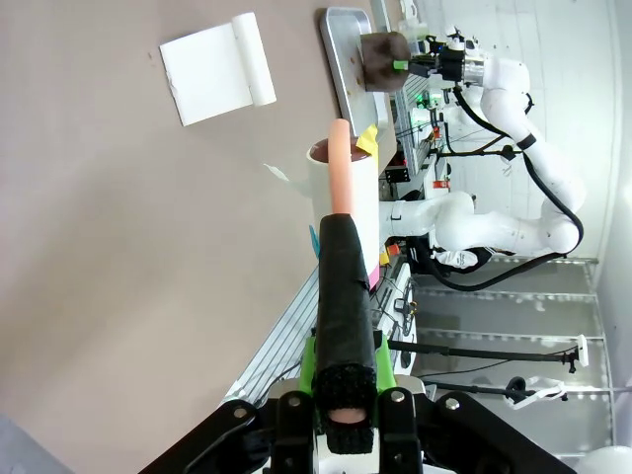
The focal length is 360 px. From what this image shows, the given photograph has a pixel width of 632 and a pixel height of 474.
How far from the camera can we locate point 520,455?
0.07 metres

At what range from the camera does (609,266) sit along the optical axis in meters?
2.89

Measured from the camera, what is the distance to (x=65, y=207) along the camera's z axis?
0.26m

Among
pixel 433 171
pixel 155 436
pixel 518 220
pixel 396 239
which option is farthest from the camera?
pixel 433 171

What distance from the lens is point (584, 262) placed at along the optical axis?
11.198 ft

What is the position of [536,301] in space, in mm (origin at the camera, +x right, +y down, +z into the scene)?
(2384, 639, 3325)

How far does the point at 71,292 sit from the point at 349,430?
0.29 meters

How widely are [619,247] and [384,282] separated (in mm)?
3102

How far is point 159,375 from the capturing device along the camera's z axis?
14.20 inches

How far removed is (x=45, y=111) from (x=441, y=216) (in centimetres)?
98.4

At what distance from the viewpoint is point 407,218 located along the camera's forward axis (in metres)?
1.06

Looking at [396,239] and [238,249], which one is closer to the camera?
[238,249]

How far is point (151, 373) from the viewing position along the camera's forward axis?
350 mm

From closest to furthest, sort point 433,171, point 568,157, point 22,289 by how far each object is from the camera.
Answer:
point 22,289 < point 433,171 < point 568,157

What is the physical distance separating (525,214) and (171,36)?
4.04 m

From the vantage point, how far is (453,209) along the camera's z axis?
1.00 m

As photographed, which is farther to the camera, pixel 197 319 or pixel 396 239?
pixel 396 239

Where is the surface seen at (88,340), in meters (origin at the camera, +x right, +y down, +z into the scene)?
(-0.215, 0.093, 0.284)

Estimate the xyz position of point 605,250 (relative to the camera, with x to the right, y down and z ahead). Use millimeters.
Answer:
(3217, 88, 3047)

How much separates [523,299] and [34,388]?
4102 millimetres

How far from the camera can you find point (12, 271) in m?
0.22

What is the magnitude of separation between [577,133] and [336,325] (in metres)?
3.92

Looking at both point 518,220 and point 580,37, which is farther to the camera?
point 580,37
